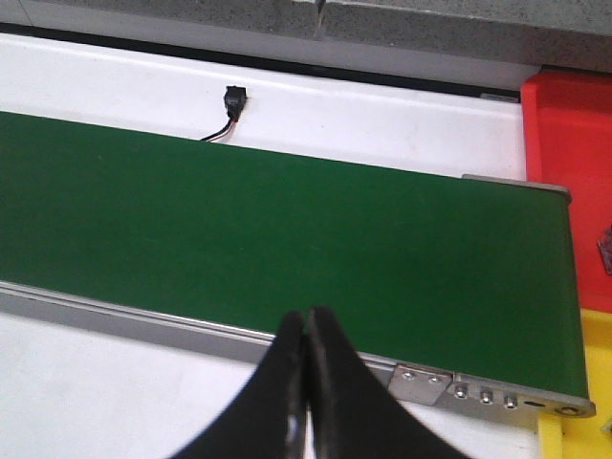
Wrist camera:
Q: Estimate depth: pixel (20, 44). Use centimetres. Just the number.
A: 57.6
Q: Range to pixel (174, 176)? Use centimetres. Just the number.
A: 36.6
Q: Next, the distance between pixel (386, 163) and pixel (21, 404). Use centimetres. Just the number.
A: 35.9
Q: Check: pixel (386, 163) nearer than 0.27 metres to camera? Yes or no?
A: no
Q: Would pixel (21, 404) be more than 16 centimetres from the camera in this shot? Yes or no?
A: yes
